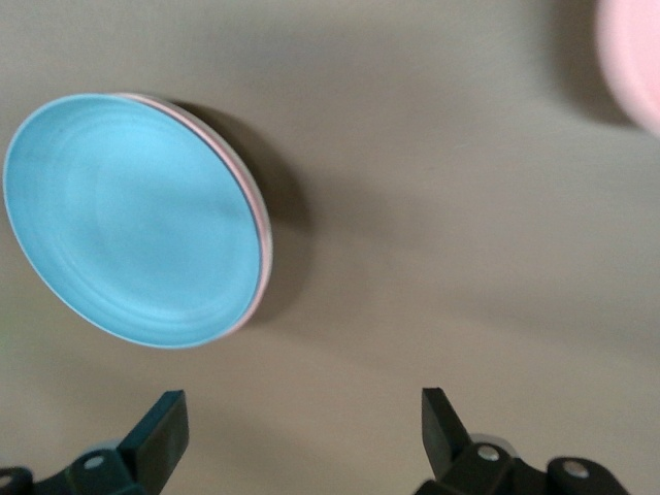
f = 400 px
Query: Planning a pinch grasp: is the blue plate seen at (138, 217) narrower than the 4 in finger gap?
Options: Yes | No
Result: No
